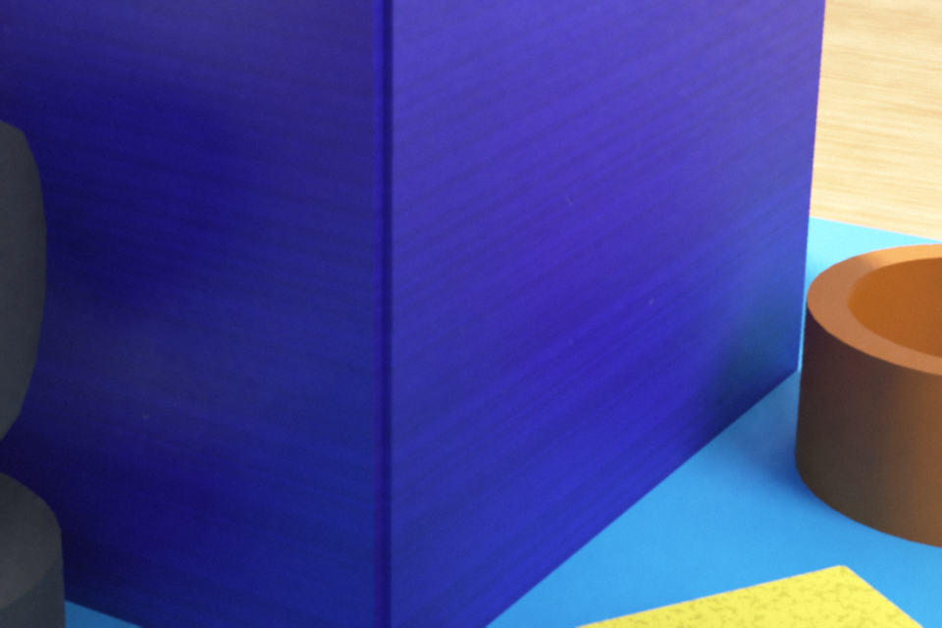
camera range to the point at [188, 533]: 0.554m
measured depth of the point at [671, 201]: 0.615m
the point at [886, 557] depth from viewpoint: 0.611m
lens-to-point at [83, 524] distance: 0.572m
foreground pick, the point at [237, 48] vs the point at [739, 77]: the point at [237, 48]
the point at [711, 71] camera depth: 0.618m
